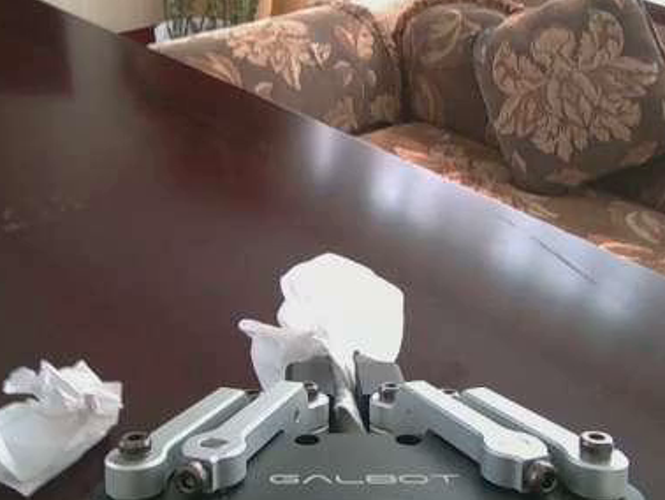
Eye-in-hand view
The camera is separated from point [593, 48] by 122.7 cm.
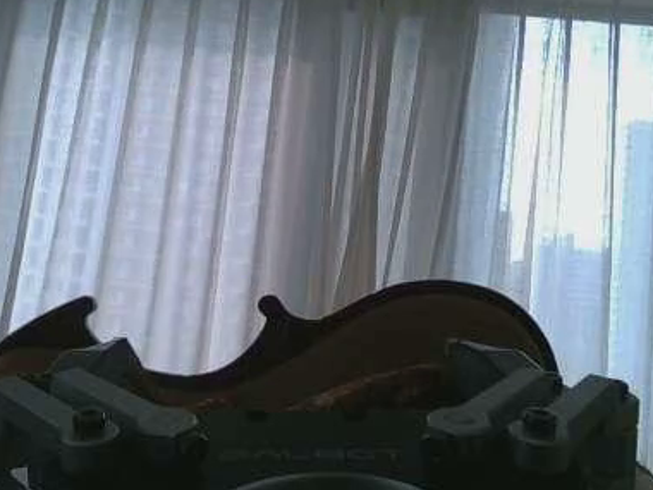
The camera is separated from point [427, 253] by 254.8 cm.
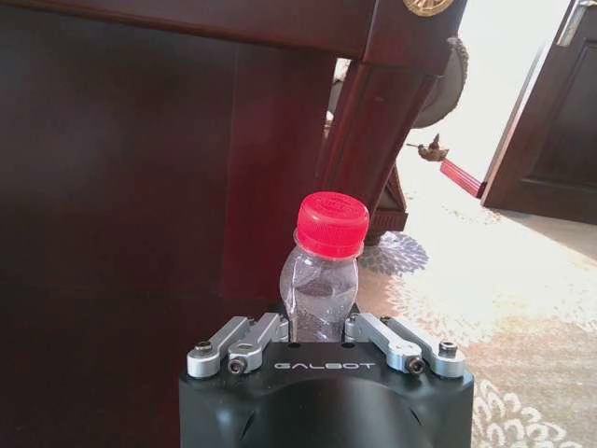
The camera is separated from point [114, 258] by 82.4 cm.
